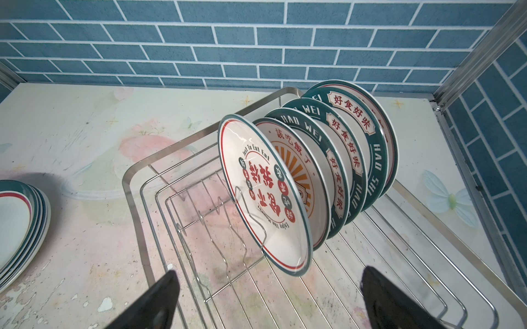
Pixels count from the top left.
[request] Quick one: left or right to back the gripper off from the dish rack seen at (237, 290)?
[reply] right
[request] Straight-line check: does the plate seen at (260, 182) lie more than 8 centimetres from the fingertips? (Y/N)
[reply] Y.
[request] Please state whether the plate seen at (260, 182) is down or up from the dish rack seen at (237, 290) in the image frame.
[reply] up
